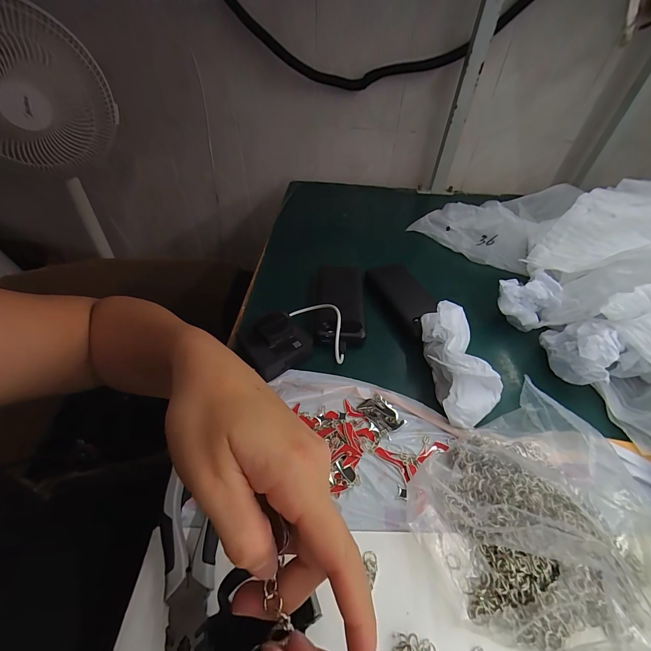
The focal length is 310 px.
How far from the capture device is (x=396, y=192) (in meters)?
0.770

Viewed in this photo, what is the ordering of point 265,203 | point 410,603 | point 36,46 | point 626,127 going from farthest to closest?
point 265,203, point 626,127, point 36,46, point 410,603

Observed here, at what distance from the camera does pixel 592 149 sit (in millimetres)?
700

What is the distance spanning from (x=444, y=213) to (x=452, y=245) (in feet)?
0.289

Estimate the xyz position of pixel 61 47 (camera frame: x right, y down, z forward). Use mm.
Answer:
(-490, -516, 580)

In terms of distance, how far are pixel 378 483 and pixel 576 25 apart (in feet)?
2.968

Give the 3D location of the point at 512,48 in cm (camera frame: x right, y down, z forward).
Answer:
(38.0, -56.5, 63.8)

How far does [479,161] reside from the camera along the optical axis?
0.799m

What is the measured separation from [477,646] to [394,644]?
2.52 inches

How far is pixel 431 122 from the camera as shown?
0.781 m

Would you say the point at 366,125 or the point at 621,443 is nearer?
the point at 621,443

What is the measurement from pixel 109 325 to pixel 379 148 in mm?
836

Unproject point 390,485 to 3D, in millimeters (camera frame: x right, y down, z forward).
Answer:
(66, 163, 319)

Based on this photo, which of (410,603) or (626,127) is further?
(626,127)

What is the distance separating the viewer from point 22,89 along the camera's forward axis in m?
0.577

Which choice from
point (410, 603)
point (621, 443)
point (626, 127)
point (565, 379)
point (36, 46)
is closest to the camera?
point (410, 603)

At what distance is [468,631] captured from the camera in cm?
24.5

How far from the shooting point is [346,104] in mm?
780

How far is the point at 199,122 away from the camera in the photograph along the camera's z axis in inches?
32.01

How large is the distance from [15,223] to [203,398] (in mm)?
1377

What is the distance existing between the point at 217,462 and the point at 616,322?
448 millimetres

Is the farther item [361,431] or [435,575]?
[361,431]

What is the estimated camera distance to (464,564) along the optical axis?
0.897ft
